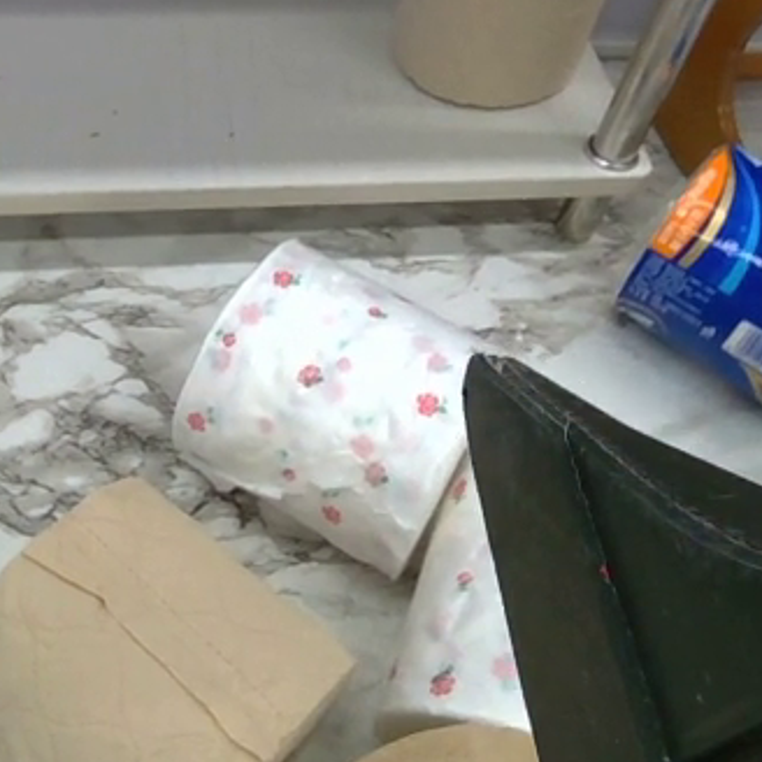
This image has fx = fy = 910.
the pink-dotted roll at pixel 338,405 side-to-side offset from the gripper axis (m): right by 0.04
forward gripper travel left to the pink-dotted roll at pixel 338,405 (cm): 11
